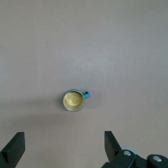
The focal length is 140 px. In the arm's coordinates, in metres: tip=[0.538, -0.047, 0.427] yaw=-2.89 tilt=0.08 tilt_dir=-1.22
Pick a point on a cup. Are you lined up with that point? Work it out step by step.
Cup: at (74, 101)
Where the gripper would land: (71, 94)
Error right in the image ~ 0.012 m
Error up in the image ~ -0.027 m
Image right, in the arm's axes = (cos(yaw), sin(yaw)) = (cos(-2.89), sin(-2.89)) = (-0.969, -0.249)
Image up, in the arm's axes = (-sin(yaw), cos(yaw)) = (0.249, -0.969)
Move = error right * image right + error up * image up = 0.012 * (-0.969, -0.249) + (-0.027) * (0.249, -0.969) = (-0.018, 0.023) m
New position = tip + move = (0.538, -0.047) + (-0.018, 0.023) = (0.520, -0.024) m
Distance to move = sqrt((-0.018)**2 + 0.023**2) = 0.029 m
Lined up (within 0.02 m)? 0.029 >= 0.02, so no
